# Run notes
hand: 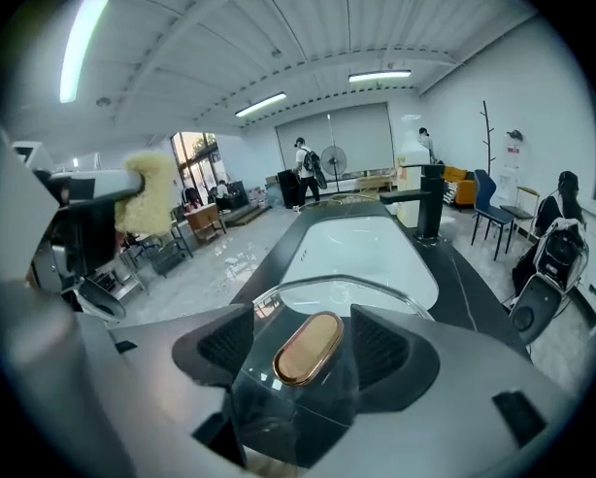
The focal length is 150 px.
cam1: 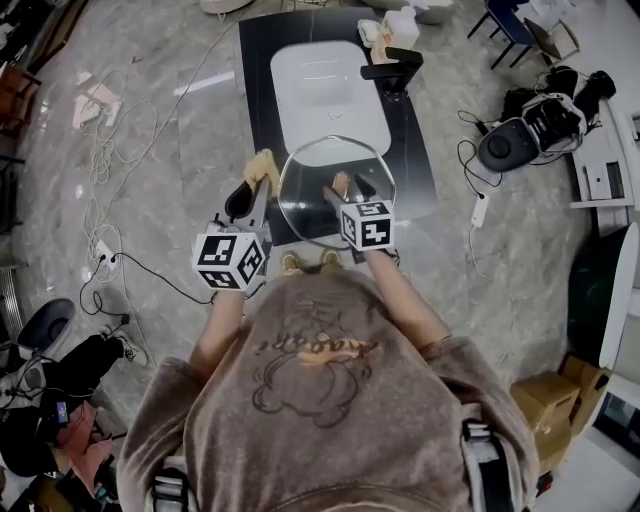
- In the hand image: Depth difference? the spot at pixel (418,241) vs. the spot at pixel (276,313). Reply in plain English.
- Around 7 centimetres, I think.
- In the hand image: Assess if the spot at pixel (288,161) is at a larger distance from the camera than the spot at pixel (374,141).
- yes
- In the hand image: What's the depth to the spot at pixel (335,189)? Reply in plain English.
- Depth: 415 centimetres.
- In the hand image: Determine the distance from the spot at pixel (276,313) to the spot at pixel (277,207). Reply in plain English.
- It's about 444 centimetres.
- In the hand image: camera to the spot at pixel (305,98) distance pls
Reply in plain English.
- Depth: 308 centimetres.
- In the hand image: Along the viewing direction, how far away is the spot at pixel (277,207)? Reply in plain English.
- 449 centimetres or so.
